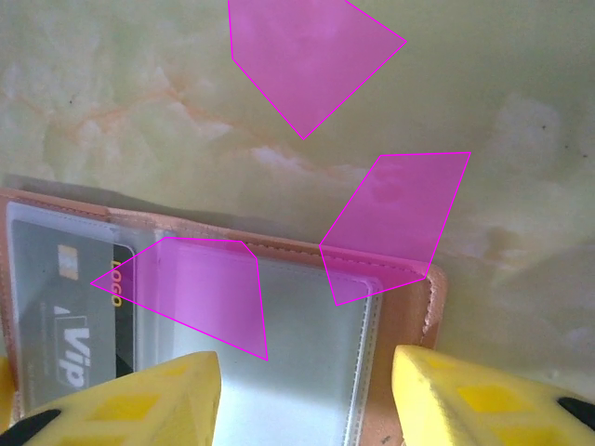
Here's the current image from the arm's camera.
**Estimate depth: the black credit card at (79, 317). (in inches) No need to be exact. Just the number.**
5

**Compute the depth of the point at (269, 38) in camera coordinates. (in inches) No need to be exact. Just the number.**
4

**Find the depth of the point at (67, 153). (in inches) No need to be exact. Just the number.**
5

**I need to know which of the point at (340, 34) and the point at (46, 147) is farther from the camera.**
point at (46, 147)

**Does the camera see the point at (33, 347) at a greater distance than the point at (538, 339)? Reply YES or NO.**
YES

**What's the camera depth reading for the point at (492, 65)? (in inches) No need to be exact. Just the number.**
3

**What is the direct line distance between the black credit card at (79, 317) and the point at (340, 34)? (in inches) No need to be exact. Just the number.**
5

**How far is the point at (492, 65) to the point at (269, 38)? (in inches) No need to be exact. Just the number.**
2

